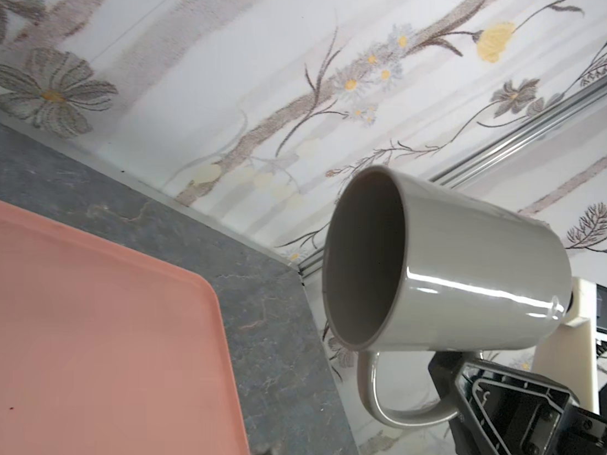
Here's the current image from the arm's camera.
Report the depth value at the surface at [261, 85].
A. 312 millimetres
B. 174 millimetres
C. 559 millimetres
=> C. 559 millimetres
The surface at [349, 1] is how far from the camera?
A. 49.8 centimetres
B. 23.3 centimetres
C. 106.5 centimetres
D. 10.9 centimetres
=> A. 49.8 centimetres
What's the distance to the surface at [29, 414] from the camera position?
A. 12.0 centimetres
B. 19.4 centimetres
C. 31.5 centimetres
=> C. 31.5 centimetres
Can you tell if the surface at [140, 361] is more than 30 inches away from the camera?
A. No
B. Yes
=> A. No
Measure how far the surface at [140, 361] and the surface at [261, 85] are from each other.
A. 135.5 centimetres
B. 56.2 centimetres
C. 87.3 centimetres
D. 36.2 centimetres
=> D. 36.2 centimetres
